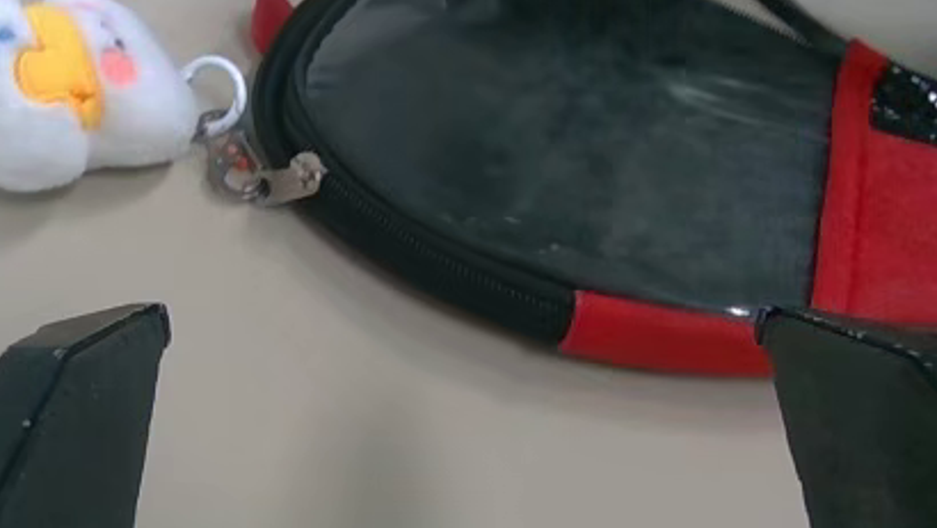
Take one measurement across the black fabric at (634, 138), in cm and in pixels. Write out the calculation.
Real size ≈ 13.9 cm
Endpoints: (320, 42), (820, 196)
Size in pixels = sqrt((820 - 320)^2 + (196 - 42)^2) = 523 px
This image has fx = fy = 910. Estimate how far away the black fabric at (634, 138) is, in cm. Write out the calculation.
Distance = focal length * real size / size in pixels = 910 * 13.9 / 523 = 24.2 cm
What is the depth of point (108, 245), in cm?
21.6
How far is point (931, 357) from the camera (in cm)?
7.7
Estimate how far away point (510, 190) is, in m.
0.222
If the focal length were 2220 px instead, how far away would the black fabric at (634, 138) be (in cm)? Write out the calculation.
Distance = focal length * real size / size in pixels = 2220 * 13.9 / 523 = 59.0 cm
